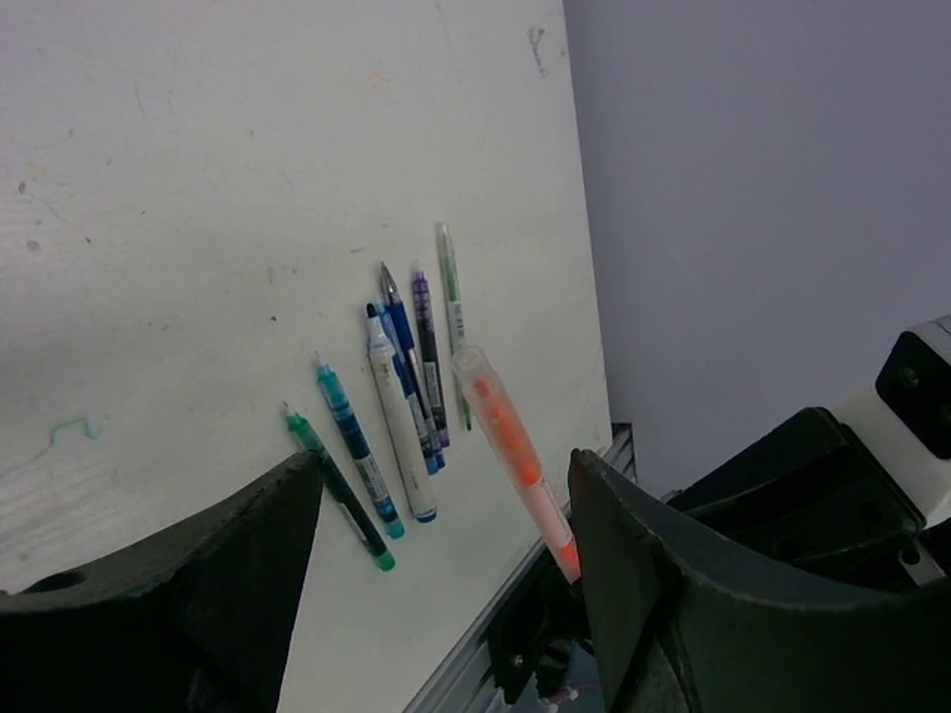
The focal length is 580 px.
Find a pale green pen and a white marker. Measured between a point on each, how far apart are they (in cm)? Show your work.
Pale green pen: pixel (448, 256), depth ≈ 39.7 cm
White marker: pixel (381, 349), depth ≈ 32.4 cm
Difference across the image ≈ 7.3 cm
Depth difference = 39.7 − 32.4 = 7.3 cm
Total distance = √(difference across the image² + depth difference²) = √(7.3² + 7.3²) = 10.3 cm
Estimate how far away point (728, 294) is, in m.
0.660
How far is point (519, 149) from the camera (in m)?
0.510
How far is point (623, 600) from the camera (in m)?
0.096
